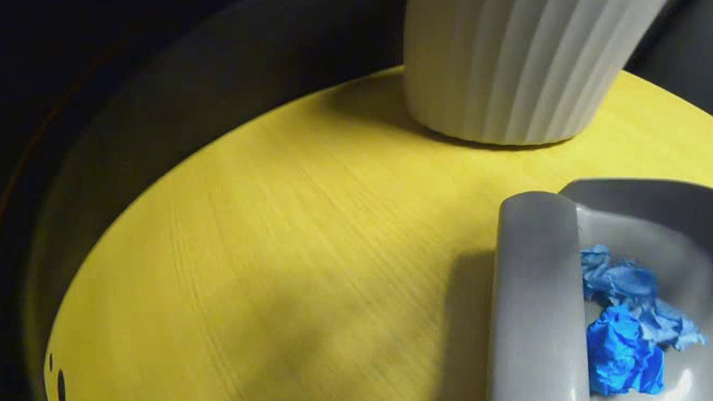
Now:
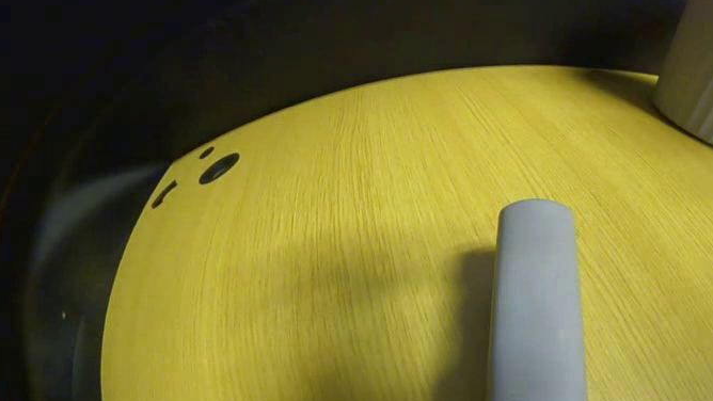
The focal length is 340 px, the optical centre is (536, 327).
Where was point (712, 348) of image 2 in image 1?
out of view
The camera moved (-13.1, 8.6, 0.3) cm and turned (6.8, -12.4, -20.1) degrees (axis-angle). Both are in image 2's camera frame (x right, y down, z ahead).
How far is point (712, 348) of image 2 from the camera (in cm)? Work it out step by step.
Match in image 1: out of view, so can't triangulate
Depth by eye ≈ 18.5 cm
